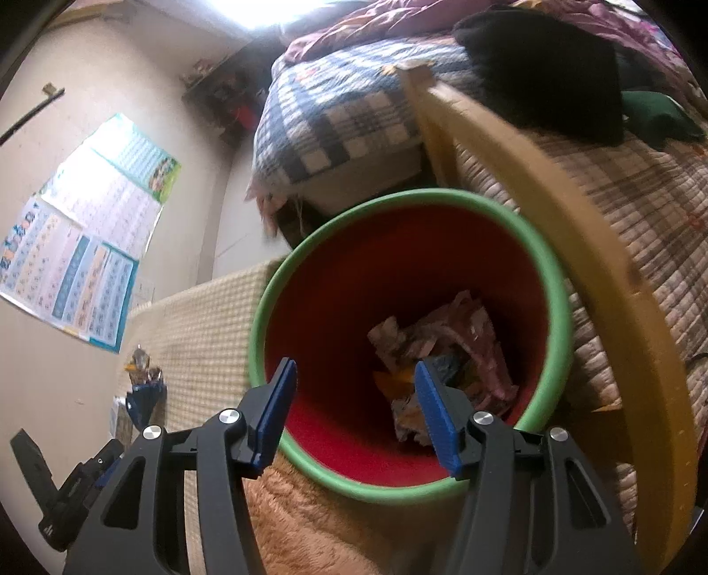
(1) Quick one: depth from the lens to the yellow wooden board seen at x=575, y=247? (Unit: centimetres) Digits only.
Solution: 10.9
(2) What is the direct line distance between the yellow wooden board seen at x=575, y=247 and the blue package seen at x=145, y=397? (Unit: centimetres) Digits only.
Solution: 50.5
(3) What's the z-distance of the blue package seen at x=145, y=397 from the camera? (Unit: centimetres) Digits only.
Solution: 30.0
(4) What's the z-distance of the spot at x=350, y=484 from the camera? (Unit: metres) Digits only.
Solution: 0.144
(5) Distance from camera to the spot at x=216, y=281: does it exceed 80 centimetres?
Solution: no
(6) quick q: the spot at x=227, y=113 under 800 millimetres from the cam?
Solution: no
